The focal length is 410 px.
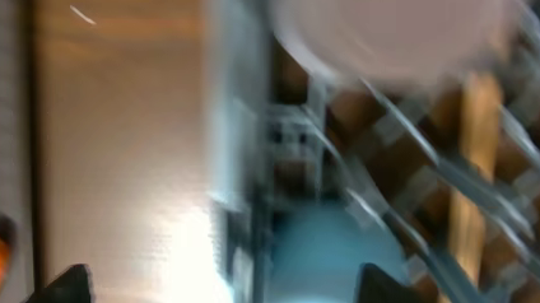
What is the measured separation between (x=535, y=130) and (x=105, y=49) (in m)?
0.255

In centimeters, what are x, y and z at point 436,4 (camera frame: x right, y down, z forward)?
(4.4, -3.9, 11.4)

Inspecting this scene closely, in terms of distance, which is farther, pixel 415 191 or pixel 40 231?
pixel 40 231

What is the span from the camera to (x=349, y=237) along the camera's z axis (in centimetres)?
20.1

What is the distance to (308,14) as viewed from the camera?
0.119 meters

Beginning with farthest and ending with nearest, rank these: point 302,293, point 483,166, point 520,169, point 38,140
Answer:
point 38,140
point 520,169
point 483,166
point 302,293

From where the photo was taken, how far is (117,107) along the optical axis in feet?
0.843

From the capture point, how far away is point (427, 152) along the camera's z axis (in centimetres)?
23.5

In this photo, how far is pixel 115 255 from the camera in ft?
0.916

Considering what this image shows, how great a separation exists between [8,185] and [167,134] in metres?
0.121

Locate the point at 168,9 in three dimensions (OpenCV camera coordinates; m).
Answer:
(-0.061, -0.085, 0.242)

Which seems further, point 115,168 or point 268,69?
point 115,168

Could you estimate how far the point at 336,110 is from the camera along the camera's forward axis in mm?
248

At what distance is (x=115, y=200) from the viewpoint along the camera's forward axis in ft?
0.888

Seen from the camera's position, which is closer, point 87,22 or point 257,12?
point 257,12

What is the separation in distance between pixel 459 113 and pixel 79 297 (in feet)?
0.730

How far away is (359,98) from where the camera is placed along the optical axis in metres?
0.245

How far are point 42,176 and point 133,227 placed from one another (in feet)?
0.237

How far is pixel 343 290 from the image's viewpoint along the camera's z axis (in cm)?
16.8

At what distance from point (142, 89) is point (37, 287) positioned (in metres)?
0.170

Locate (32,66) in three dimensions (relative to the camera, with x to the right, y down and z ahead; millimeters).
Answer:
(-155, -55, 254)

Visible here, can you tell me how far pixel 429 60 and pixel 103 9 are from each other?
0.664ft

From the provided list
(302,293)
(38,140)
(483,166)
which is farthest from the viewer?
(38,140)
